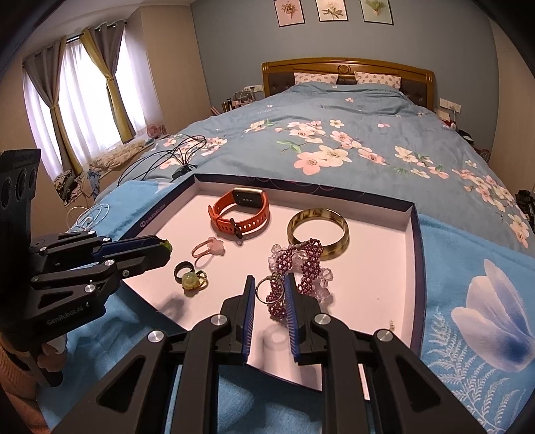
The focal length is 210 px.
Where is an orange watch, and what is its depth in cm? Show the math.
Location: (251, 198)
Edge pixels: (216, 227), (266, 194)
Span in pixels = √((266 - 216)² + (227 - 194)²) = 60 px
Physical span ≈ 6.6 cm
Distance = focal length · physical span / span in pixels = 210 · 6.6 / 60 = 23.1 cm
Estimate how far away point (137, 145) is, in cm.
179.4
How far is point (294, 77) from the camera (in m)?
1.627
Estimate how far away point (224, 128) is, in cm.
96.6
